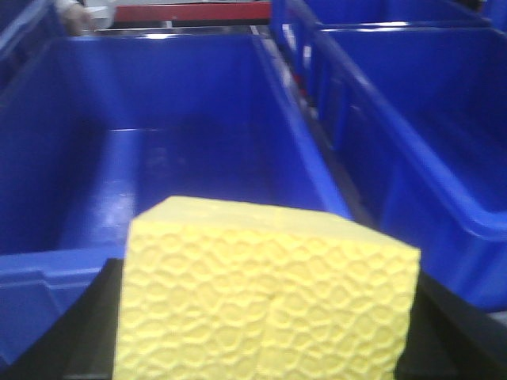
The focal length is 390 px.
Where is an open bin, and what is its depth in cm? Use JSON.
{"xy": [199, 88], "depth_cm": 70.5}
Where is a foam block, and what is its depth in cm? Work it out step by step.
Location: (265, 297)
Opposite edges: (122, 285), (409, 312)
Span in the image = sqrt((409 - 122)^2 + (312 - 285)^2) = 288 px
Real span: about 5.8 cm
Distance = focal length * real span / span in the image = 390 * 5.8 / 288 = 7.9 cm
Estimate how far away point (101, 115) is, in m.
0.710
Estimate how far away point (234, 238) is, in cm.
7.7
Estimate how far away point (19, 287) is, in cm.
27.9
